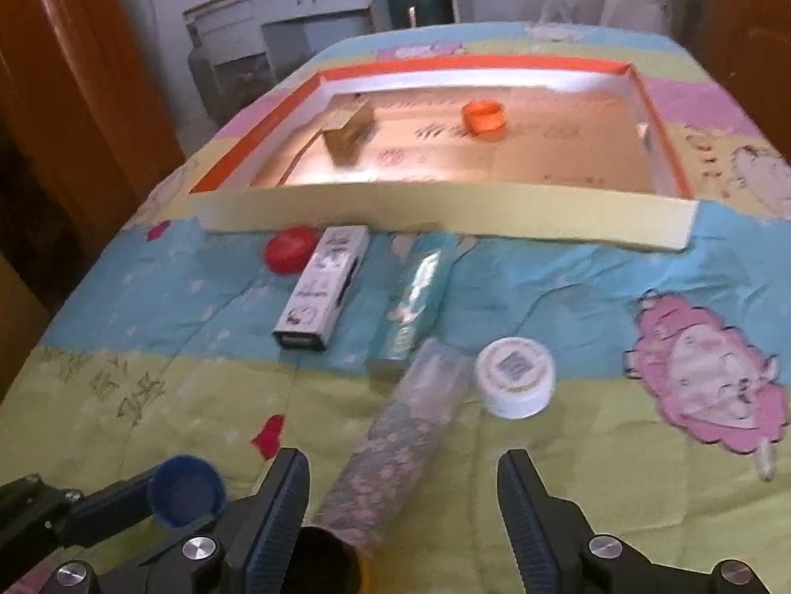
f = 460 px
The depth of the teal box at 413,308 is 20 cm.
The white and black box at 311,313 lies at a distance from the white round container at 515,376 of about 10 cm.
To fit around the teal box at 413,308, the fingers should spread 2 cm.
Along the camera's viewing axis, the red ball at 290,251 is 24 cm out.
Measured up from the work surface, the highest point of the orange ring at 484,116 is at 2 cm.
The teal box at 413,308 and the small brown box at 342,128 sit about 18 cm from each other.
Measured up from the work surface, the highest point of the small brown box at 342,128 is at 2 cm.
